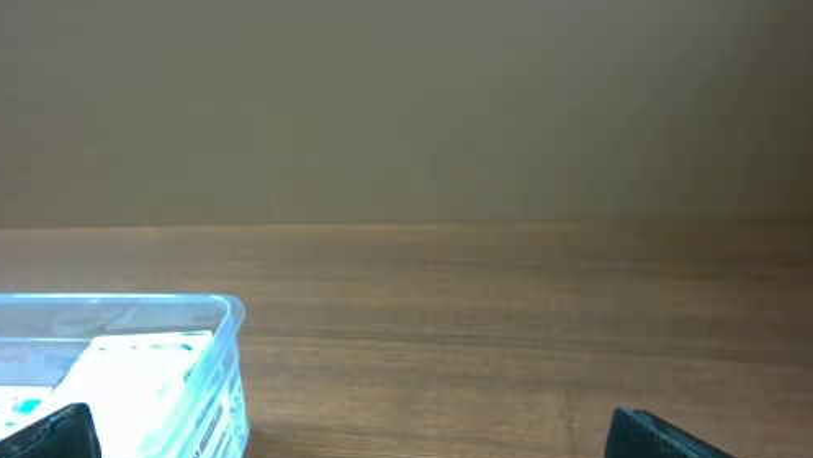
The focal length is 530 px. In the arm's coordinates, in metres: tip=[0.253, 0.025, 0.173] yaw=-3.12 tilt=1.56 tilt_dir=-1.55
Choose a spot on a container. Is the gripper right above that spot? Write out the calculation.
Container: at (228, 373)
Spot straight below the gripper: below the picture
Error right in the picture ≈ -0.086 m
Error up in the picture ≈ 0.165 m
Picture right, in the arm's axes = (cos(yaw), sin(yaw)) = (cos(-3.12), sin(-3.12)) = (-1.000, -0.022)
Picture up, in the arm's axes = (-sin(yaw), cos(yaw)) = (0.022, -1.000)
Move = error right · picture right + error up · picture up = -0.086 · (-1.000, -0.022) + 0.165 · (0.022, -1.000) = (0.090, -0.163) m
Target = tip + move = (0.253, 0.025) + (0.090, -0.163) = (0.343, -0.138) m
Length of the move = √(0.090² + (-0.163)²) = 0.186 m
Lined up (within 0.02 m)? 0.186 ≥ 0.02, so no
